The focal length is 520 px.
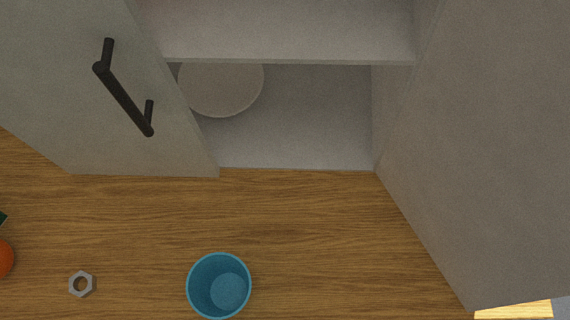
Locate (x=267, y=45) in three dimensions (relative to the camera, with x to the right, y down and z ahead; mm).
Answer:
(-16, -103, 468)

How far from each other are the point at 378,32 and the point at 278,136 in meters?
0.333

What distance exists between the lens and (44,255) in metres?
0.741

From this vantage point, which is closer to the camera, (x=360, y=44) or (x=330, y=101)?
(x=360, y=44)

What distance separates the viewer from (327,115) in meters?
0.786

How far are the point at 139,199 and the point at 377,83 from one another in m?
0.382

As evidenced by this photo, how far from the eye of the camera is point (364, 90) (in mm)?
797

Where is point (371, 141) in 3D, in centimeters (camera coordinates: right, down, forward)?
(12.8, -2.7, 76.9)

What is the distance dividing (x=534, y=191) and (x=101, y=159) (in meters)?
0.539

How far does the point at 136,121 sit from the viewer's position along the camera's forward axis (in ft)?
1.583

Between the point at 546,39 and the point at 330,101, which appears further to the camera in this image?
the point at 330,101

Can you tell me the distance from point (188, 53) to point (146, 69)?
4.0 centimetres

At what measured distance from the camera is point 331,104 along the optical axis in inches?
31.17

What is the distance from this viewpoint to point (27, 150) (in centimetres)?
79.6

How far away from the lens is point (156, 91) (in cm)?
50.0

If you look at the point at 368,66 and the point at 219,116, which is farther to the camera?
the point at 368,66

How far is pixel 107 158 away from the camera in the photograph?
70.1cm
